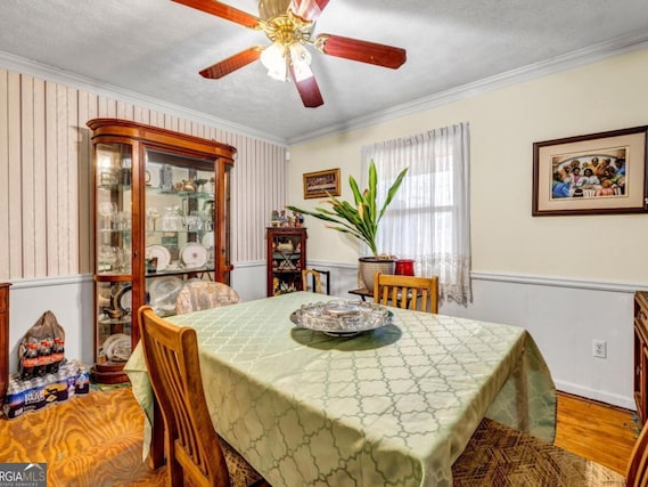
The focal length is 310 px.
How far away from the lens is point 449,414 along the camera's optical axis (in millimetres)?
695

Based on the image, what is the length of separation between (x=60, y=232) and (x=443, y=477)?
305 cm

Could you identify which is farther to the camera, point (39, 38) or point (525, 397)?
point (39, 38)

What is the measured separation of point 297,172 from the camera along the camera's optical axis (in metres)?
4.01

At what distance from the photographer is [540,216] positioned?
2230 mm

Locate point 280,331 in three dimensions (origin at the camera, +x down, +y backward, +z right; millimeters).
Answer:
(371, -1322, -179)

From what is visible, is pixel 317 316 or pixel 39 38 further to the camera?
pixel 39 38

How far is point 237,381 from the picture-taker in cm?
96

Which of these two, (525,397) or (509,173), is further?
(509,173)

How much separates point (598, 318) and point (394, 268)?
4.66 feet

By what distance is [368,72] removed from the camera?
2.37m

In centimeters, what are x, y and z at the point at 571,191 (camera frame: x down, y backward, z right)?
(-37, -210, 175)

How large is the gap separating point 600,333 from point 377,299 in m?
1.56

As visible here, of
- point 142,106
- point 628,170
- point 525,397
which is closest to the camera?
point 525,397

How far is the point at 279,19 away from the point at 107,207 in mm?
2108

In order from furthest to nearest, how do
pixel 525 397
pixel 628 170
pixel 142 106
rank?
pixel 142 106
pixel 628 170
pixel 525 397

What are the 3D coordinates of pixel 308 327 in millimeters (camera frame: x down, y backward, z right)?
(336, -1239, -60)

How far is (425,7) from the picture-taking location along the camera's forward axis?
1.67 metres

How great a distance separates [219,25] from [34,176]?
1.81 m

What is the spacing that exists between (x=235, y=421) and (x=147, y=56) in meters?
2.44

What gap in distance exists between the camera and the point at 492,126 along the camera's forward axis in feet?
8.02

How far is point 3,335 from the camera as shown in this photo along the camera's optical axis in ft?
6.84

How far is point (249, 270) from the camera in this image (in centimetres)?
373
